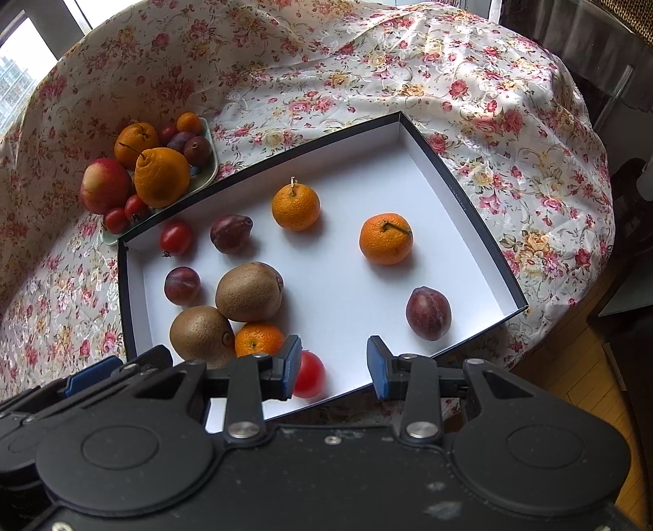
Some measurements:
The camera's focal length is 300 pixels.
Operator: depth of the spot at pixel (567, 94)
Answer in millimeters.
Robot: 289 mm
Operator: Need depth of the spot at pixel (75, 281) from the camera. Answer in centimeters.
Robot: 31.0 cm
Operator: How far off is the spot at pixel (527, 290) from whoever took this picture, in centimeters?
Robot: 23.9 cm
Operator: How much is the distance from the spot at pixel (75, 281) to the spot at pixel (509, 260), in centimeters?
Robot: 52.9 cm
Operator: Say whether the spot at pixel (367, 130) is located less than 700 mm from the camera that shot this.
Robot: Yes
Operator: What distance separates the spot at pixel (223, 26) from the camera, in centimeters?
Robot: 31.1 cm
